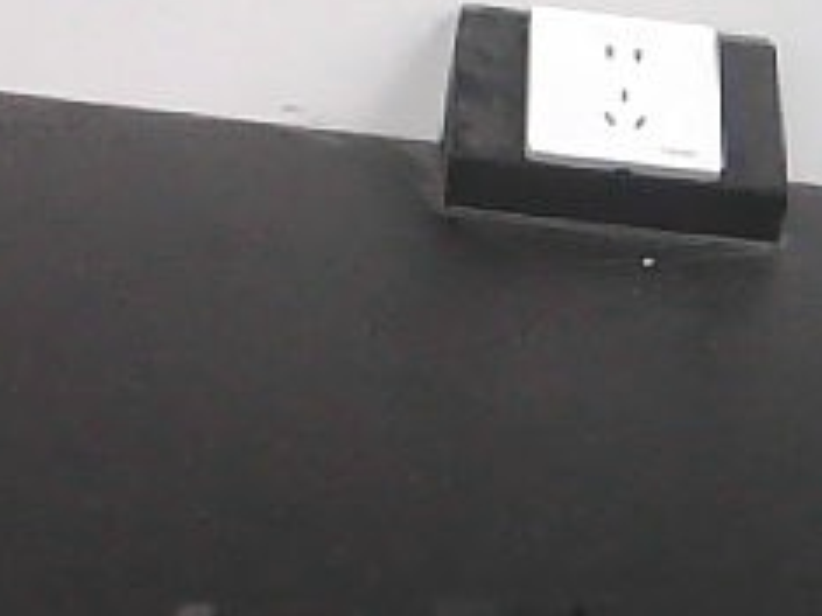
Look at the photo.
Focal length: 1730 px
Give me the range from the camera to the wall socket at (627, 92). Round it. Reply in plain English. The wall socket at (627, 92) is at a depth of 75 centimetres.
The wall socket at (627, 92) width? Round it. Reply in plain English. The physical width of the wall socket at (627, 92) comes out to 9 centimetres.
